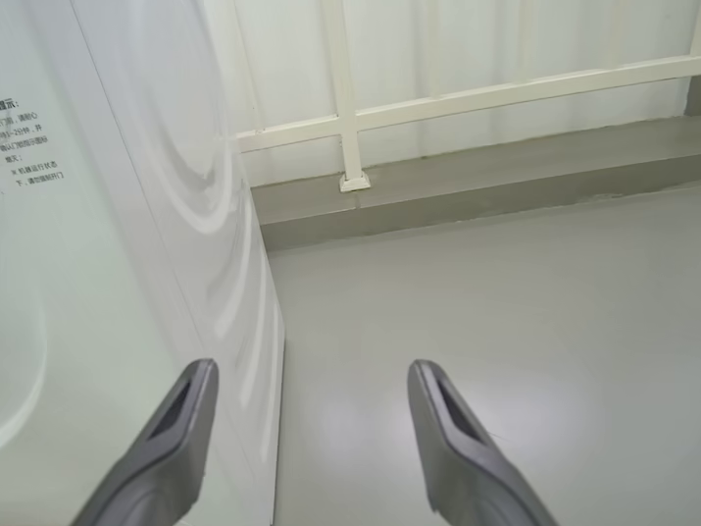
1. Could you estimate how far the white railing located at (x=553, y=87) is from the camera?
110.4cm
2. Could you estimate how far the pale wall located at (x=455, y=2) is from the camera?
105.7cm
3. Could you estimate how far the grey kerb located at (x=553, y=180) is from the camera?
106.6cm
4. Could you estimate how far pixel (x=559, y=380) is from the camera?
67.5cm
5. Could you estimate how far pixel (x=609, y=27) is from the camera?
110.4cm
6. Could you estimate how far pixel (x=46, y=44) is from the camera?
22.9cm
